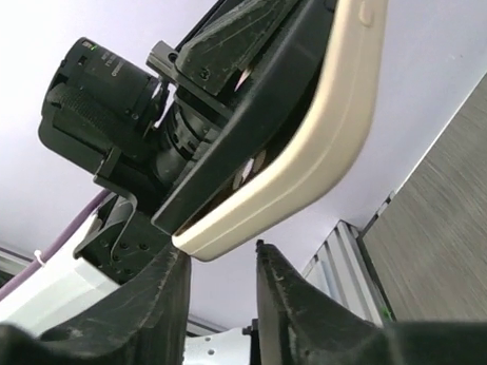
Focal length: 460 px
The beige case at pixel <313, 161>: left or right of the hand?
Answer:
right
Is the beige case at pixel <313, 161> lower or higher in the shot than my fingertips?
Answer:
higher
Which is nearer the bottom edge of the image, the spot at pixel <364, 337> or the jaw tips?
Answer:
the spot at pixel <364, 337>
